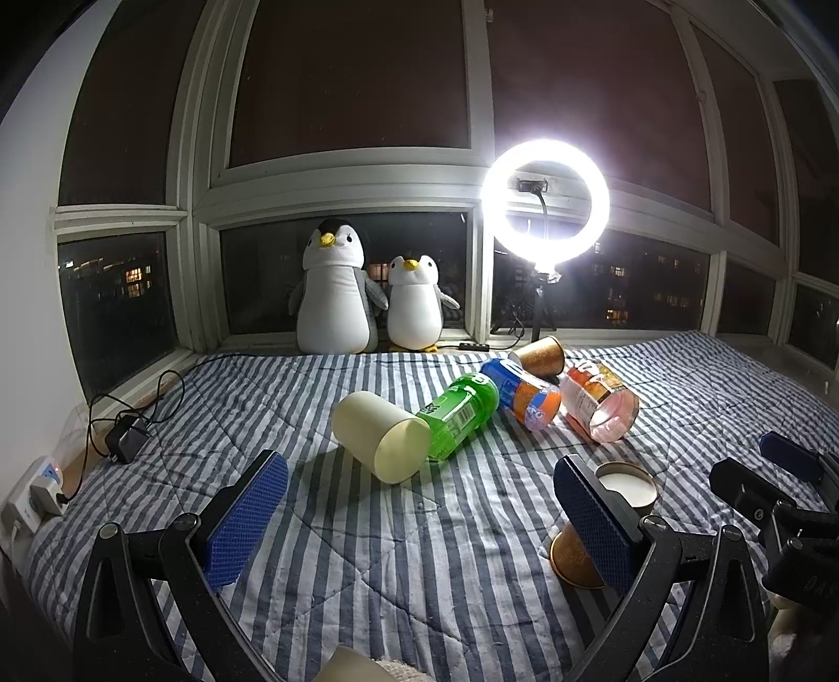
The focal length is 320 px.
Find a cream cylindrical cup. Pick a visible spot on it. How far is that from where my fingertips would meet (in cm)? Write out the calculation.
Where the fingertips would meet: pixel (420, 442), depth ≈ 13.1 cm
Cream cylindrical cup: pixel (391, 441), depth ≈ 29.5 cm
Forward = object depth − fingertip depth = 29.5 − 13.1 = 16.4 cm
Right of the fingertips ≈ -2.7 cm
Down from the fingertips ≈ 4.3 cm
Straight-line distance = √(forward² + right² + down²) = √(16.4² + (-2.7)² + 4.3²) = 17.2 cm
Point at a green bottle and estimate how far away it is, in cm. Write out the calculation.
Position in the image: (467, 403)
Edge pixels: (439, 395), (472, 431)
Size in the image = √((472 − 439)² + (431 − 395)²) = 49 px
Physical size ≈ 5.6 cm
Depth = focal length × physical size / size in the image = 320 × 5.6 / 49 = 36.6 cm
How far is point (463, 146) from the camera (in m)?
0.615
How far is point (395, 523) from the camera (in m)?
0.259
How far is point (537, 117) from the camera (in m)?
0.598
